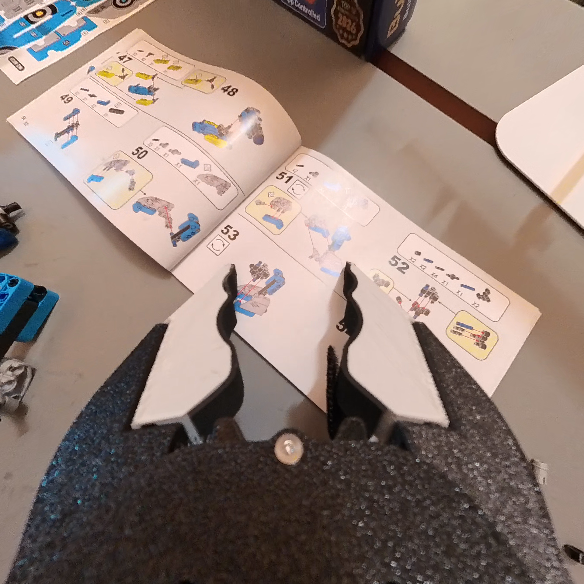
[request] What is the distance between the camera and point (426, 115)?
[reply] About 185 mm from the camera.
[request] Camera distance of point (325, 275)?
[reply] Its depth is about 146 mm.
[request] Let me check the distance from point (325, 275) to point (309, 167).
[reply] That's roughly 81 mm.
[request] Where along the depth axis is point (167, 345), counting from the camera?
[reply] 82 mm or so.
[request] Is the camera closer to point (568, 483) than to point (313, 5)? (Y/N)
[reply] Y
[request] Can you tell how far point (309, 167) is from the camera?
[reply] Approximately 171 mm.
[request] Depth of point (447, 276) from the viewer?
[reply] Roughly 151 mm from the viewpoint.
